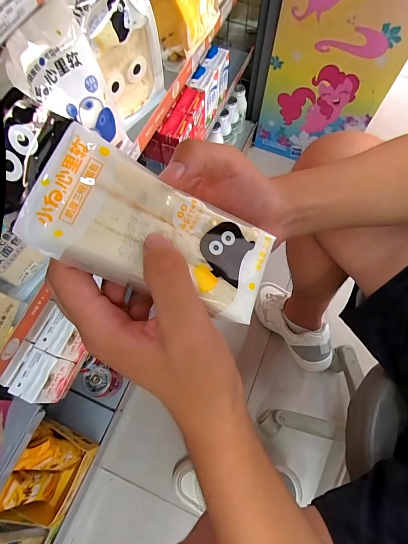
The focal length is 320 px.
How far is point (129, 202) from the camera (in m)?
0.170
